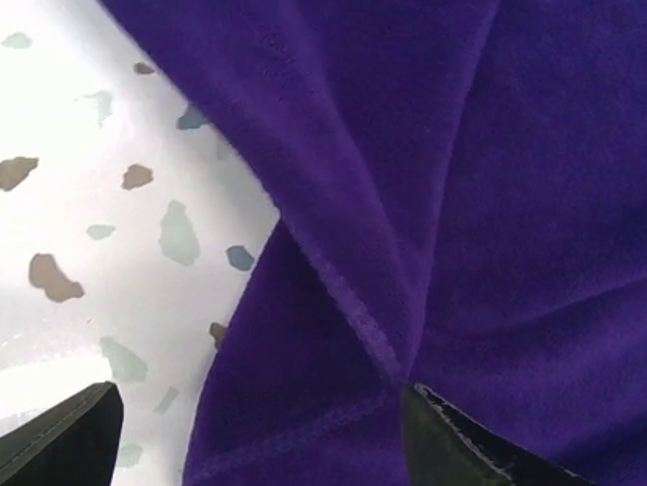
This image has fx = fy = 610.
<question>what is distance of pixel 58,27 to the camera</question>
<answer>Judging by eye, pixel 58,27 is 19.1cm from the camera.</answer>
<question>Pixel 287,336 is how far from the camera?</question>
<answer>From where the picture was taken, pixel 287,336 is about 20.3cm away.</answer>
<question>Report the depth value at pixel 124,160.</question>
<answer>Pixel 124,160 has a depth from the camera of 19.7cm.</answer>
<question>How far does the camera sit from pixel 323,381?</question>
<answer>Judging by eye, pixel 323,381 is 20.4cm from the camera.</answer>
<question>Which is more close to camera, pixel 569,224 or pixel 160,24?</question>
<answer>Between pixel 569,224 and pixel 160,24, the one that comes first in depth is pixel 160,24.</answer>
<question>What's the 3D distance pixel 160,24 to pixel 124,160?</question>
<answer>In the real scene, pixel 160,24 and pixel 124,160 are separated by 4.3cm, point to point.</answer>
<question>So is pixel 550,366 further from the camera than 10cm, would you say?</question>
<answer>Yes</answer>
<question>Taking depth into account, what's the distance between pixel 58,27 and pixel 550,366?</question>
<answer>The distance of pixel 58,27 from pixel 550,366 is about 20.3cm.</answer>
